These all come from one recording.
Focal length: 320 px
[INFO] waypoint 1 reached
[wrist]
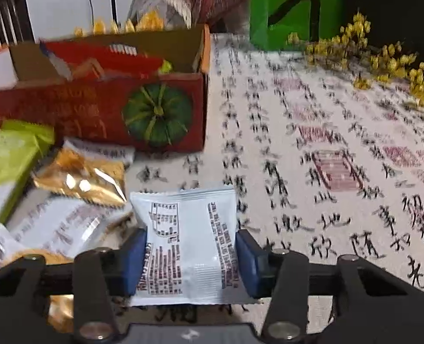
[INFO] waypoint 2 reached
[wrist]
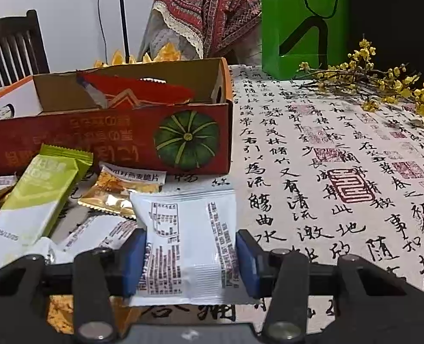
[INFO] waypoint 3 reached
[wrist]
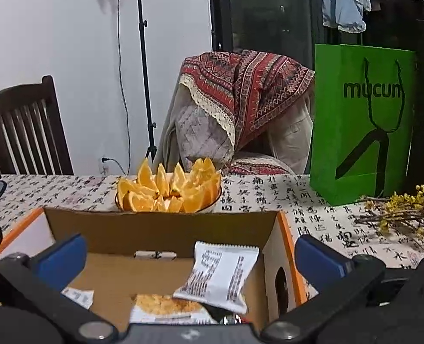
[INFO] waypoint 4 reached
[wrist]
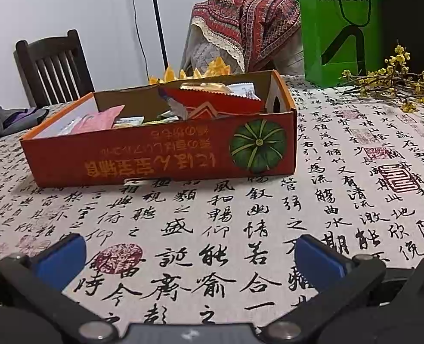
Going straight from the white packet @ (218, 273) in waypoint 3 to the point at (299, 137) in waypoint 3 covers 102.6 cm.
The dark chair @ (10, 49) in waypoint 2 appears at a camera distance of 97.0 cm.
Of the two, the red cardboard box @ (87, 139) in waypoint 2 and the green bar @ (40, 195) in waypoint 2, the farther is the red cardboard box.
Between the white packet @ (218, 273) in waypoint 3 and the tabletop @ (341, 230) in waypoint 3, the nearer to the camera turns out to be the white packet.
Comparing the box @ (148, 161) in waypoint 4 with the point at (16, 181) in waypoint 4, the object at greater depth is the point at (16, 181) in waypoint 4.
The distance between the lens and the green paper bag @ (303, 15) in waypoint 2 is 55.9 cm.
